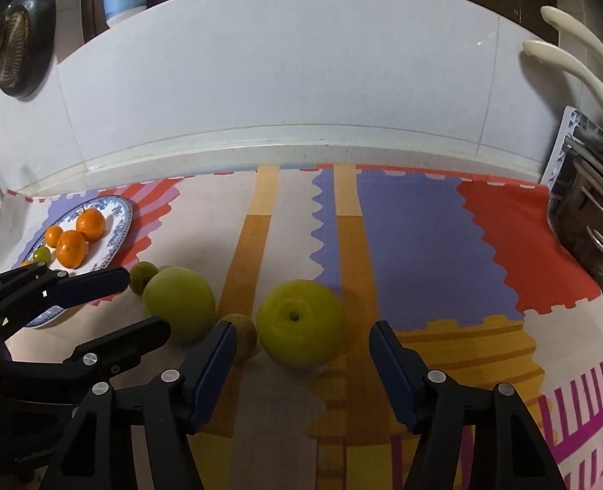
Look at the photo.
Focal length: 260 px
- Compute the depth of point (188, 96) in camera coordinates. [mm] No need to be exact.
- It's 246 mm away.
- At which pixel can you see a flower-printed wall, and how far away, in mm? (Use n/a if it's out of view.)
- n/a
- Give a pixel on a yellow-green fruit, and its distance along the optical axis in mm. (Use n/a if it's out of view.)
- (299, 297), 127 mm
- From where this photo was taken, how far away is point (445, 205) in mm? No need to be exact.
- The depth is 250 mm.
